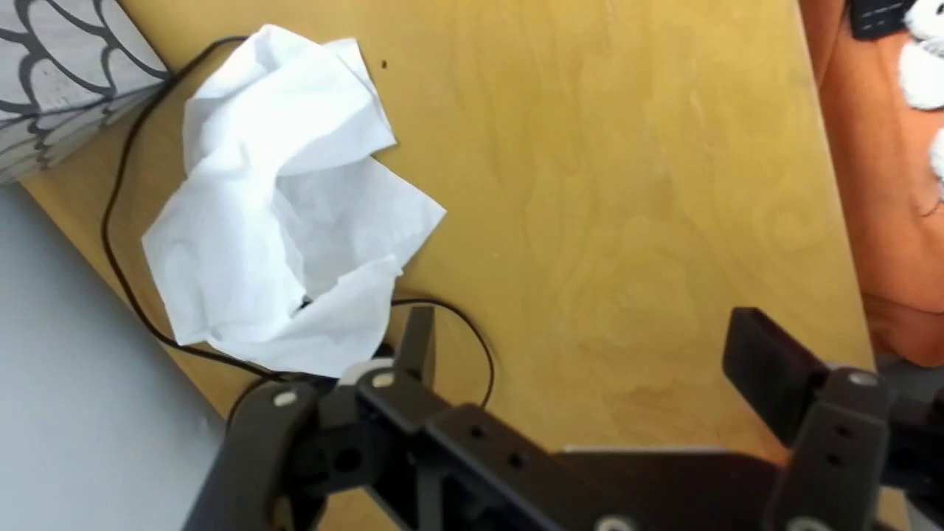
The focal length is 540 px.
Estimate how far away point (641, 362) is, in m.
0.40
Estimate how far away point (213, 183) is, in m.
0.29
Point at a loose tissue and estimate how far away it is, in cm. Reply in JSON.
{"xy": [273, 199], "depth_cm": 28.6}
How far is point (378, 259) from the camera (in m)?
0.35
